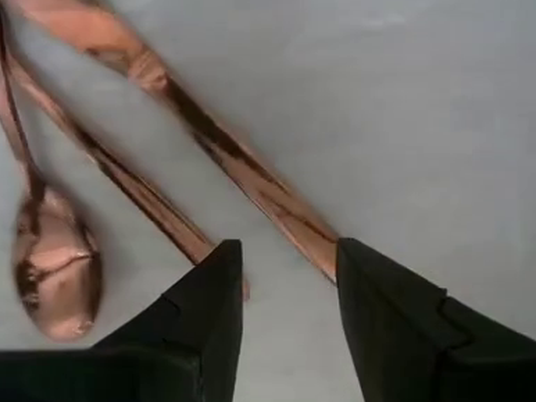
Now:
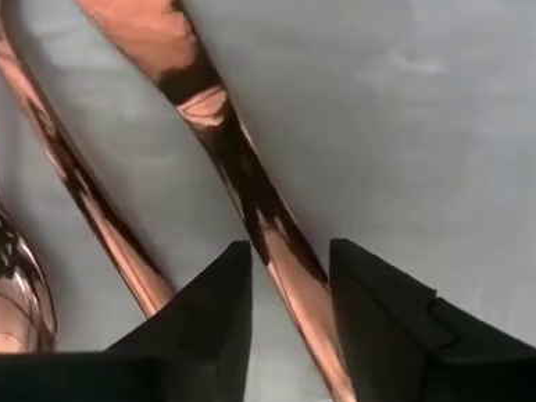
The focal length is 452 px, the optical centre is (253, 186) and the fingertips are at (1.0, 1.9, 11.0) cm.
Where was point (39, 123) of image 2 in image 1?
[54, 113]
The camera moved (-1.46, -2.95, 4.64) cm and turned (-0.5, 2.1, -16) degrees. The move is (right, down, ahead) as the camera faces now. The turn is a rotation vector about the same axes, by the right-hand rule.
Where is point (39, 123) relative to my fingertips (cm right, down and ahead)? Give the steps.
Same point in image 1: (54, 113)
Lens distortion: small
With the camera's turn undone = (54, 113) rotated by (0.5, -2.1, 16) degrees = (63, 52)
Disparity in y = 52 - 123 = -71 px
Pixels from centre = 52 - 186 = -134 px
Depth = (focal length * move down - pixels from centre * move ahead) / disparity = (452 * (-2.95) - (-134) * 4.64) / (-71) = (-1333.4 - (-621.76)) / (-71) = -711.64 / (-71) = 10.0 cm
Right of the camera = (x - centre x) * depth / focal length = (39 - 253) * 10.0 / 452 = -4.7 cm
Down from the camera = (y - centre y) * depth / focal length = (123 - 186) * 10.0 / 452 = -1.4 cm
From the fingertips = (right, down, depth) - fingertips = (-4.7, -1.4, 10.0) - (1.0, 1.9, 11.0) = (-5.7, -3.3, -1.0) cm
Between the fingers? no
